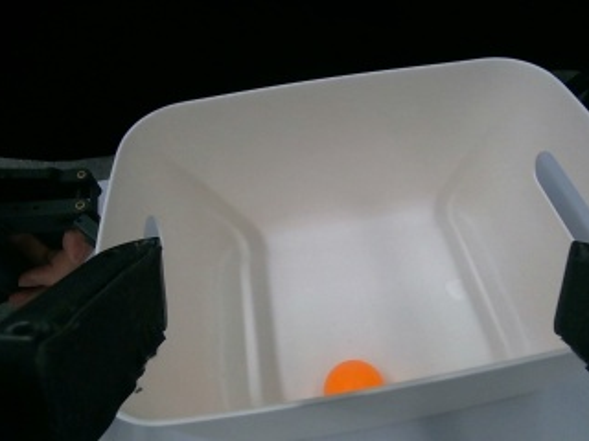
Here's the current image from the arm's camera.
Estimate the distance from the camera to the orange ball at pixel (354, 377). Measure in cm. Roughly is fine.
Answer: 28 cm.
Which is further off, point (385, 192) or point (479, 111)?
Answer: Point (385, 192).
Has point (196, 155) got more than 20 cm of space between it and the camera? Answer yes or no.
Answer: Yes.
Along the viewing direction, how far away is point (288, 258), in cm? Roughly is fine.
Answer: 35 cm.
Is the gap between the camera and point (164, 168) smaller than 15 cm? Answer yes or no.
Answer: No.
